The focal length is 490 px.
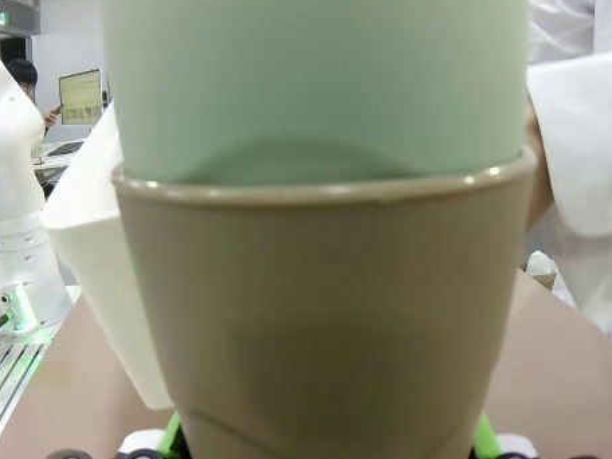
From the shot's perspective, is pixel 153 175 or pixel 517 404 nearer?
pixel 153 175

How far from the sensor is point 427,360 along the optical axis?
0.069 metres

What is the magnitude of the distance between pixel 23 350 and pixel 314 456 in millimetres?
803

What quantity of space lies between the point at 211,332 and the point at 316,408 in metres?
0.020

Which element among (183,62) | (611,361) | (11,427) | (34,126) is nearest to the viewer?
(183,62)

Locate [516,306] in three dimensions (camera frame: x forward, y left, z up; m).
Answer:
(0.532, -0.250, -0.091)

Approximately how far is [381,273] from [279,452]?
0.123 ft

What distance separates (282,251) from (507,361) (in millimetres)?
435

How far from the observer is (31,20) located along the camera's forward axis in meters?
4.110

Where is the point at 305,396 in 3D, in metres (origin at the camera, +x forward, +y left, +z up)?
(0.069, 0.000, -0.025)

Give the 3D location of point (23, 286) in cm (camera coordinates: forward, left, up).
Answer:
(72.9, 48.7, -9.7)

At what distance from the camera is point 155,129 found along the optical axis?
64 mm

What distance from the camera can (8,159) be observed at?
0.665 m

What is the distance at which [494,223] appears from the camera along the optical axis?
6.5 cm

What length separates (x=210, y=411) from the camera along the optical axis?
0.077 metres

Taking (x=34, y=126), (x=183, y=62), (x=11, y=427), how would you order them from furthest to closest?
(x=34, y=126) → (x=11, y=427) → (x=183, y=62)

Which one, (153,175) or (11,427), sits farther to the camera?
(11,427)

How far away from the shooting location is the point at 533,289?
1.876 ft

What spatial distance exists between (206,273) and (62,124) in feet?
11.949

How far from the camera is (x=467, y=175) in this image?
0.062 metres

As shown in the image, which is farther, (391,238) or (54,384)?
(54,384)

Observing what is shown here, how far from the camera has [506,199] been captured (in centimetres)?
6.5

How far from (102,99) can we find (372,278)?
10.265ft
